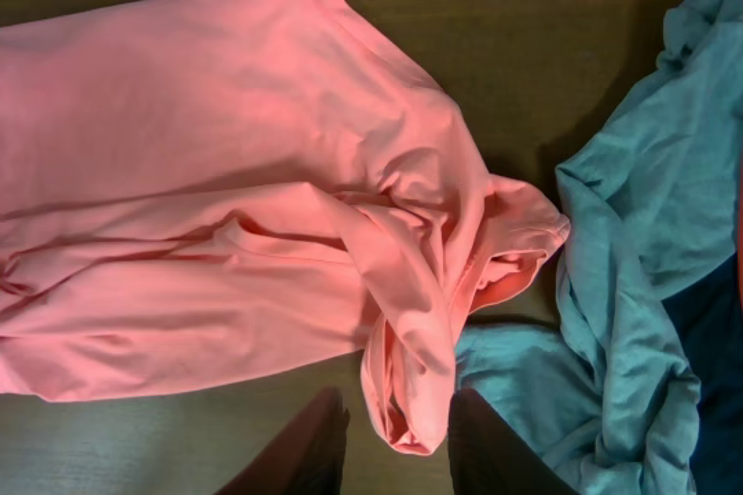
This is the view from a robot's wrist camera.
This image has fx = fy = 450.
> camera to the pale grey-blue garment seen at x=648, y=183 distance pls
about 306 millimetres
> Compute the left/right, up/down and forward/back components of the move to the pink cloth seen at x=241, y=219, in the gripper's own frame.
122 millimetres to the left / 55 millimetres down / 254 millimetres forward
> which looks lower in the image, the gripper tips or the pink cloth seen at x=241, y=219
the gripper tips
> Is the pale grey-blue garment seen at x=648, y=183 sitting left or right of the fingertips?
right
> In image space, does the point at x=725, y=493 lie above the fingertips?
no
